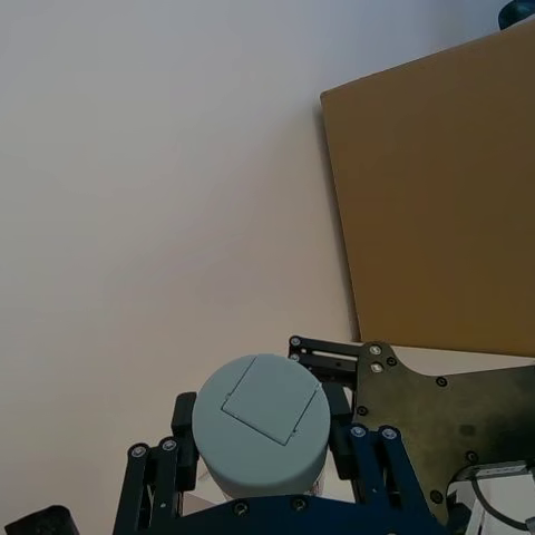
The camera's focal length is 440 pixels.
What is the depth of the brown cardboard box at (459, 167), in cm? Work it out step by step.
Actual size ~ 52.5 cm
Edge pixels: (459, 47), (459, 349)
Apparent size = 349 - 47 = 302 px
Distance from the camera = focal length * actual size / apparent size = 440 * 52.5 / 302 = 76.5 cm
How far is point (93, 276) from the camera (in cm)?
51.1
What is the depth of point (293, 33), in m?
0.823
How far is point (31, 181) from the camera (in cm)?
46.1
